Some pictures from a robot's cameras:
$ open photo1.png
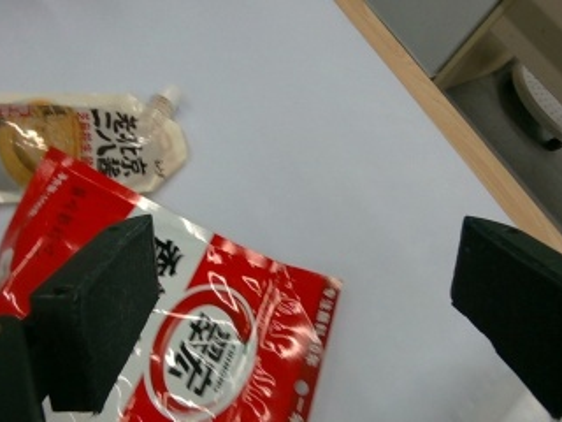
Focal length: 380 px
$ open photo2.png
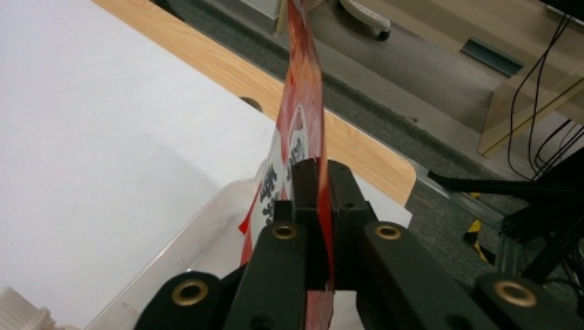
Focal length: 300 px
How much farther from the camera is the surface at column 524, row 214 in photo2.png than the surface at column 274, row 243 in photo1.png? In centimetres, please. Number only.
79.3
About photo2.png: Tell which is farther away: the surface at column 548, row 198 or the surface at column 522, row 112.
surface at column 522, row 112
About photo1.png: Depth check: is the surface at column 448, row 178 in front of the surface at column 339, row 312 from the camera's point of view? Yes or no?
No.
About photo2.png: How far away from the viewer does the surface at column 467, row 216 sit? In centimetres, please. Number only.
120.1
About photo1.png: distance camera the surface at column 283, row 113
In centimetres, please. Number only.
36.7
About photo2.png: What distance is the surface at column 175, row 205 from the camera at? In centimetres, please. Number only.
29.7
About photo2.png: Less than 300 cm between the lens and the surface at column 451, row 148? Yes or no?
Yes.
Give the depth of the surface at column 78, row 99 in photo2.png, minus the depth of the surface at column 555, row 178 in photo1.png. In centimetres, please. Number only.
-124.1
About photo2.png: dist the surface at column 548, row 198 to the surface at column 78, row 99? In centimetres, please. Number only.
128.7
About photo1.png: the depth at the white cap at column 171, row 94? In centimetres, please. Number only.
30.8
